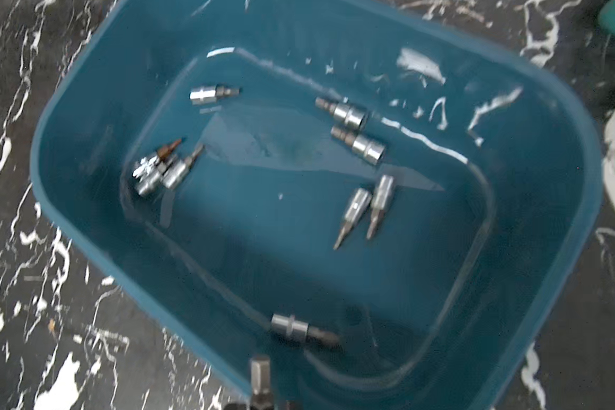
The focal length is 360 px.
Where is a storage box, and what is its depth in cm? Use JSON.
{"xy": [77, 159], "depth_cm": 21.8}
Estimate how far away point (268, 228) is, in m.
0.218
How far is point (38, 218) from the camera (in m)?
0.269
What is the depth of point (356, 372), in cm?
18.8
